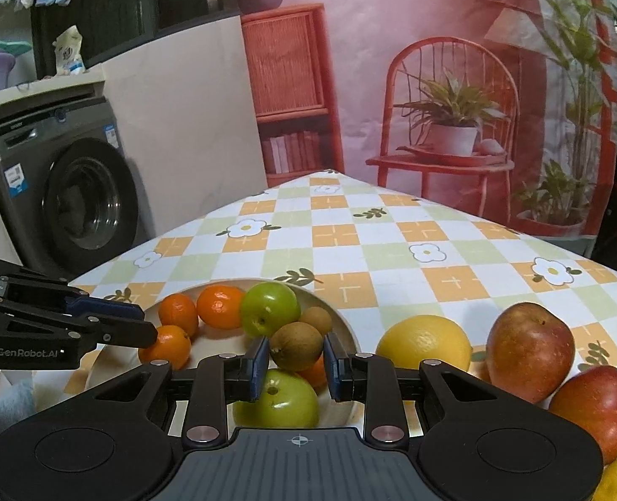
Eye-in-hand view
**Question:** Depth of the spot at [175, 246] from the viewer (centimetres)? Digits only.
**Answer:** 40.1

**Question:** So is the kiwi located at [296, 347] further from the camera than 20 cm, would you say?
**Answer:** No.

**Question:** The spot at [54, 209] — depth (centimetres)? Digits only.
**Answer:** 71.9

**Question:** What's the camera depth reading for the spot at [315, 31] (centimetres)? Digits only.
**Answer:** 63.5

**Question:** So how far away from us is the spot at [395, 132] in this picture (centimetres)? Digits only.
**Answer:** 76.8

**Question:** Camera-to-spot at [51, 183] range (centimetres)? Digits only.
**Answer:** 69.7

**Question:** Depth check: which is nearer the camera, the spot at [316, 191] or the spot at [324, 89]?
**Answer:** spot at [316, 191]

